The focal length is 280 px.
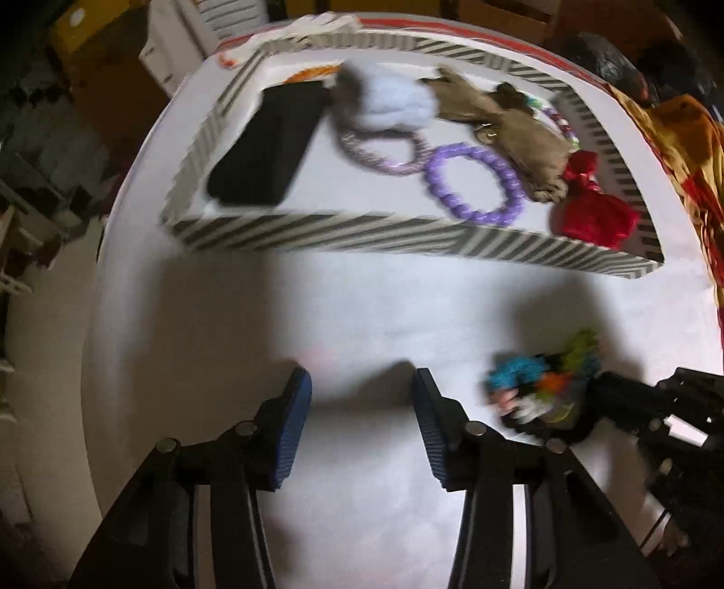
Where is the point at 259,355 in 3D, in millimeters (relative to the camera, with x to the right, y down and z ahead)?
(-50, 25, 128)

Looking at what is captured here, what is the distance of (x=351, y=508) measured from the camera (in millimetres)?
109

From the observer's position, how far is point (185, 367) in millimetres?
125

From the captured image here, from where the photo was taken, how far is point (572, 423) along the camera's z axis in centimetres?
11.3

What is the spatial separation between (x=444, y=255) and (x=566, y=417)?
0.114m

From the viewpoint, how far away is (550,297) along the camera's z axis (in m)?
0.140

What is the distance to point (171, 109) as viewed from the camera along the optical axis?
19.1 centimetres

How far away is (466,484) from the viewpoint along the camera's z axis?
63 mm

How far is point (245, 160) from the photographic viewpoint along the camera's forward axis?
130 mm

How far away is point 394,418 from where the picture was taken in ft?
0.399

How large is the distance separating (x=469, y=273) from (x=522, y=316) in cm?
3.9

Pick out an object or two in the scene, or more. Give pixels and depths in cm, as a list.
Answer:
- black case [262, 150]: 12.9 cm

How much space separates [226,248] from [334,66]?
201 mm

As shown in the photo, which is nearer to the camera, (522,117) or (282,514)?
(282,514)

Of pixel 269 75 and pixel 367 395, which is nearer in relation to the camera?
pixel 367 395

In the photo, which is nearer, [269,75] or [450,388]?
[450,388]

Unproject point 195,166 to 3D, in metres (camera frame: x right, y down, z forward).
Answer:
(-0.100, -0.082, 0.129)

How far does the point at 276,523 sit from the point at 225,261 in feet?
0.472
